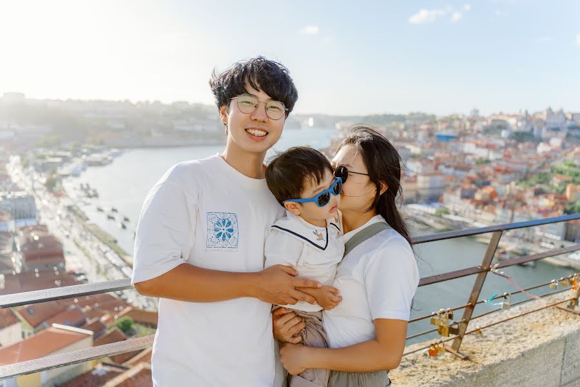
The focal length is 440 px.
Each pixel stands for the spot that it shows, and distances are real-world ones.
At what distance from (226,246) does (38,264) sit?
28.6 metres

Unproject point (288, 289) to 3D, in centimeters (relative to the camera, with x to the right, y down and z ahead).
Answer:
(0, 20, 92)

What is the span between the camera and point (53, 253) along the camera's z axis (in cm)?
2591

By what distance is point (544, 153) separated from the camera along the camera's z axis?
44.7 m

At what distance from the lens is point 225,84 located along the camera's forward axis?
40.1 inches

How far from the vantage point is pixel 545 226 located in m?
31.2

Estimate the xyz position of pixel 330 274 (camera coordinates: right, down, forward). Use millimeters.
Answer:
(94, 188, 1021)

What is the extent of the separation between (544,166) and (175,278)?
1888 inches

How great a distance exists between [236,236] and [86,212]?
141 ft

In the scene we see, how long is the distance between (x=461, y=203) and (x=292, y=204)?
121 feet

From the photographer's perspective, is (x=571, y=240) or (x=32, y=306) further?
(x=571, y=240)

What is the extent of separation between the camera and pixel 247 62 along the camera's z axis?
1.02m

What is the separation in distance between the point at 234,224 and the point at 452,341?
1557mm

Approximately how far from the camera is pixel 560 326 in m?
2.21

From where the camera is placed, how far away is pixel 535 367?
1.96m

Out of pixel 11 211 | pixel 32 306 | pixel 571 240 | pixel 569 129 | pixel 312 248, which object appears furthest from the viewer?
pixel 569 129

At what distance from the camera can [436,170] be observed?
3916cm

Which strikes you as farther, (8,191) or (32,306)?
(8,191)

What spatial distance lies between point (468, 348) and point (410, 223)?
3.58 feet

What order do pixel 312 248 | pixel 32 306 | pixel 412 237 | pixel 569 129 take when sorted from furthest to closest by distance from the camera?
1. pixel 569 129
2. pixel 32 306
3. pixel 412 237
4. pixel 312 248

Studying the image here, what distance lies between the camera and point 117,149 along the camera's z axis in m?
58.5

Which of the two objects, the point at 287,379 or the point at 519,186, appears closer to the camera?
the point at 287,379

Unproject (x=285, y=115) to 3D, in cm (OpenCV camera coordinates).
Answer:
(-1, -19, 105)
